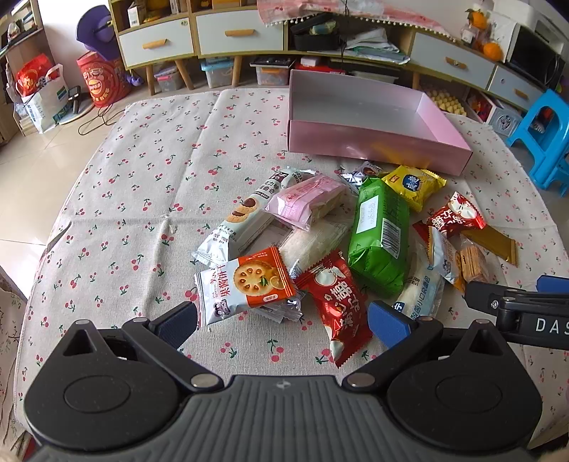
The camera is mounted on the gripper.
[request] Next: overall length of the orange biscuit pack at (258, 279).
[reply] It's about 2.8in long.
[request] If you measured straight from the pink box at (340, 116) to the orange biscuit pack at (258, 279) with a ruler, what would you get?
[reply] ~12.2in
